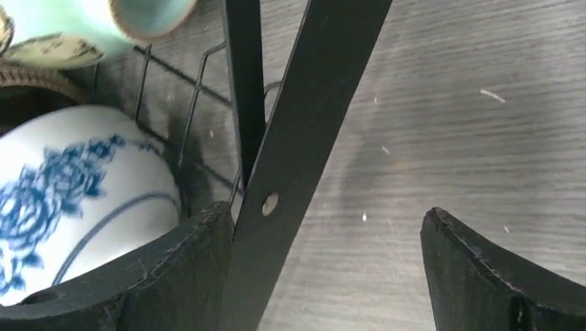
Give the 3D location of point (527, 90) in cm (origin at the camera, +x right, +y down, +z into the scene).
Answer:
(8.3, -2.7, 15.4)

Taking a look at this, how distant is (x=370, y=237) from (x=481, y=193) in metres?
0.055

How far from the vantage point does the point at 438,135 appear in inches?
6.90

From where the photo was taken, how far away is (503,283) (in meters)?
0.082

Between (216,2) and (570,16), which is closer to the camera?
(570,16)

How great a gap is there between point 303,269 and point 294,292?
1.6cm

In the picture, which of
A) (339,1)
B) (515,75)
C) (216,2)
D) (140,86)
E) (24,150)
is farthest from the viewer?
(140,86)

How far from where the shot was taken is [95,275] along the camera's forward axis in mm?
93

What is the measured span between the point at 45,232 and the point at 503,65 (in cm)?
17.7

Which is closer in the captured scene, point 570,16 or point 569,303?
point 569,303

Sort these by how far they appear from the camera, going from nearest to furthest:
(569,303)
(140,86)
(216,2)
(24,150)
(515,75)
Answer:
(569,303)
(515,75)
(24,150)
(216,2)
(140,86)

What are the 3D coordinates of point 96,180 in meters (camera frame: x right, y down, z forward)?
(-0.077, 0.006, 0.188)

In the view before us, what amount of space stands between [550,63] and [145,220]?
0.167 metres

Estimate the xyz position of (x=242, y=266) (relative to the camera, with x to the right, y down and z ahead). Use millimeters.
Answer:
(-18, 36, 167)

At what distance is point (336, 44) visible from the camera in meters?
0.138

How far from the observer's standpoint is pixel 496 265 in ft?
0.300

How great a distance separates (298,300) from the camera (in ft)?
0.771

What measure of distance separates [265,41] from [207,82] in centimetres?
4.3

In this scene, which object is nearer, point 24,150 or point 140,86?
point 24,150

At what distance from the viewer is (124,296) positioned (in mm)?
79

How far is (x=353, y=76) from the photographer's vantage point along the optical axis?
0.505ft

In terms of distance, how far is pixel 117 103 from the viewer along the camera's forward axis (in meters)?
0.284
